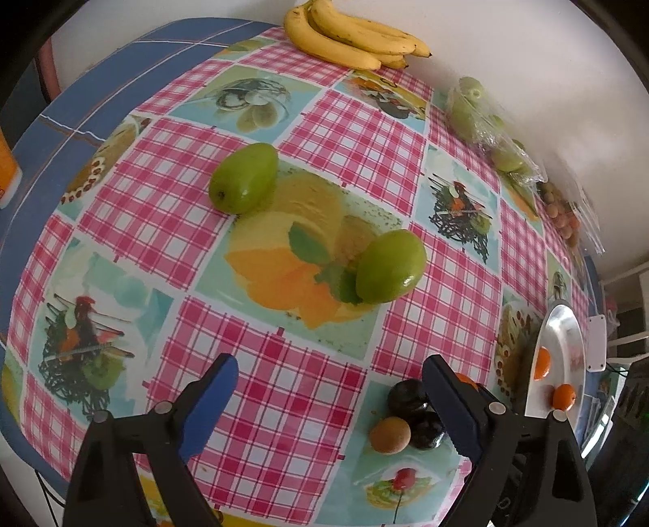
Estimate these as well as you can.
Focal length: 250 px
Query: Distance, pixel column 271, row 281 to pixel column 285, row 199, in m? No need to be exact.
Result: 0.06 meters
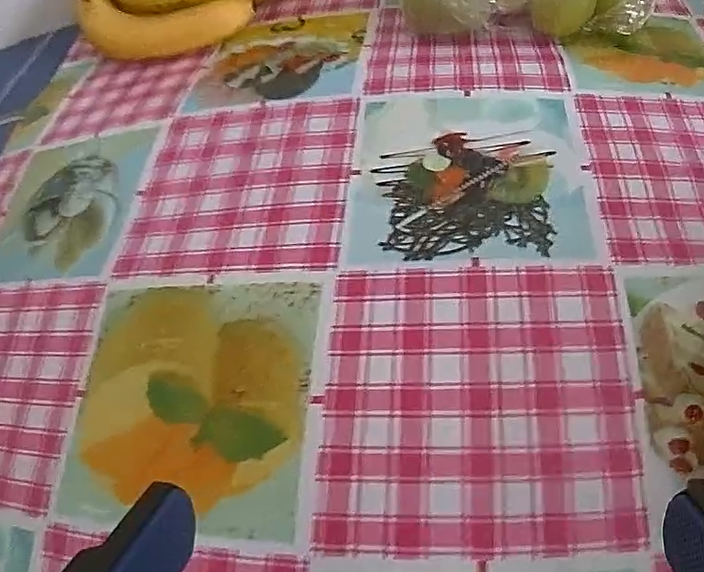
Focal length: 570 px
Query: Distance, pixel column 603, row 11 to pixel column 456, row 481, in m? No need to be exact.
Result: 0.29 meters
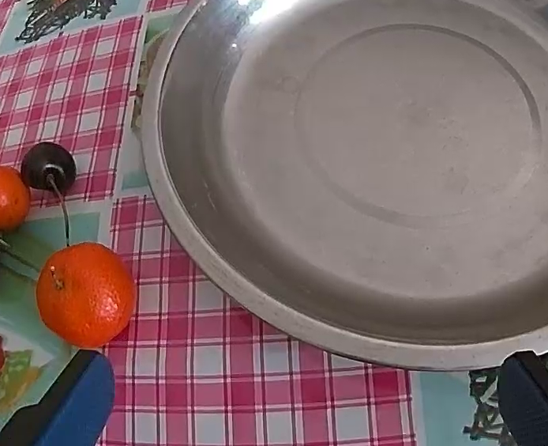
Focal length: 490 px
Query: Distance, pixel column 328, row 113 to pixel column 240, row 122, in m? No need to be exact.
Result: 0.04 meters
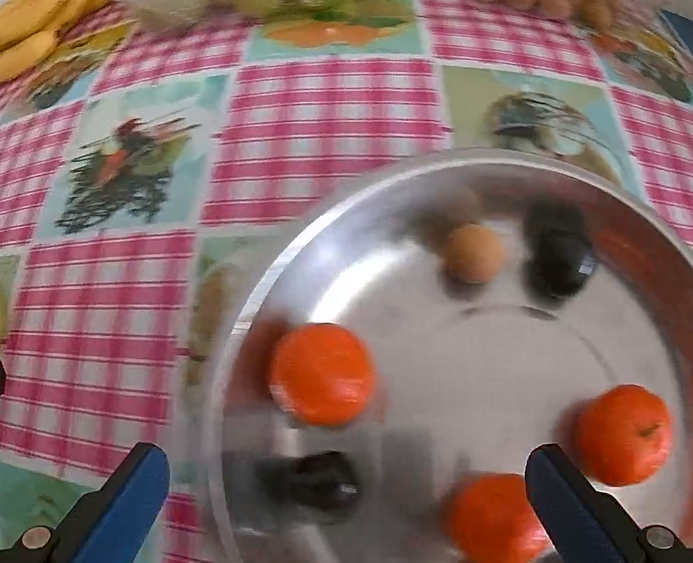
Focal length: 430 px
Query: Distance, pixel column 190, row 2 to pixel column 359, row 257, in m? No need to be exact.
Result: 0.24 meters
